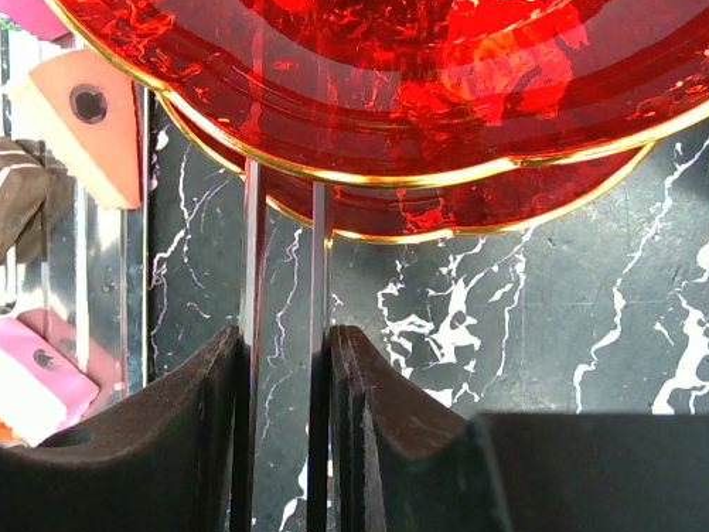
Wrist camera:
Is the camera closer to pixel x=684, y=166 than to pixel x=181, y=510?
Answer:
no
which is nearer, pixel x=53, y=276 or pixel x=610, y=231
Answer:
pixel x=610, y=231
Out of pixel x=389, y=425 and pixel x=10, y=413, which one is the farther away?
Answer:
pixel x=10, y=413
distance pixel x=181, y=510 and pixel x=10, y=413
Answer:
around 25.9 cm
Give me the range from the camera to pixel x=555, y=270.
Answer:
around 25.0 cm
